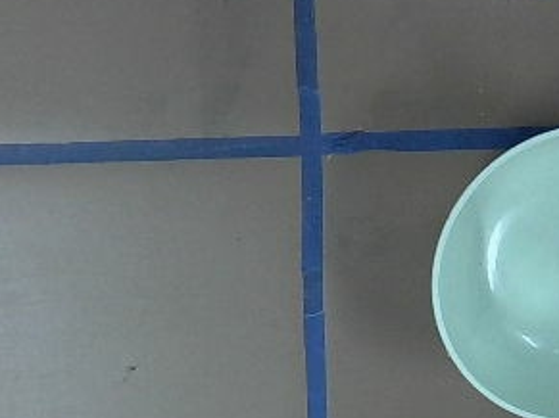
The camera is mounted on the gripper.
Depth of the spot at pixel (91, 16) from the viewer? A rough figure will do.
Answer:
0.43 meters
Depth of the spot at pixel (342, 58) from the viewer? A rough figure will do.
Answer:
0.43 meters
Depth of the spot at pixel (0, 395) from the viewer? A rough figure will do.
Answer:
0.46 meters
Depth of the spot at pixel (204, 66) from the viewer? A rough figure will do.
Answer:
0.43 meters
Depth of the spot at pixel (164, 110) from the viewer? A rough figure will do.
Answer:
0.44 meters
